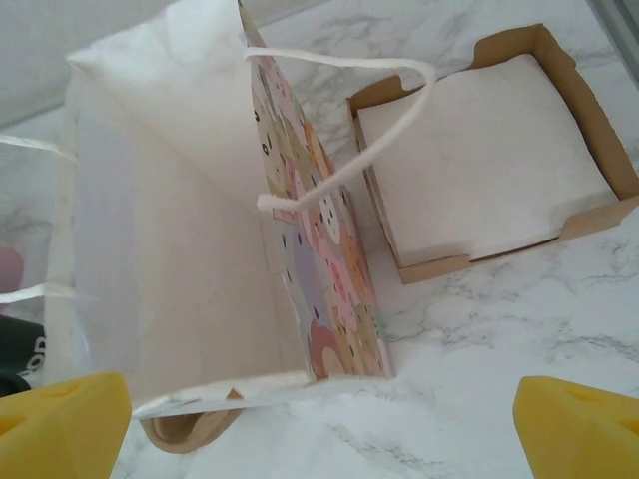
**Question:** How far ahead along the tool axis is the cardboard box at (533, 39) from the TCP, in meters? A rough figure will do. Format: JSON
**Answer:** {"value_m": 0.38}

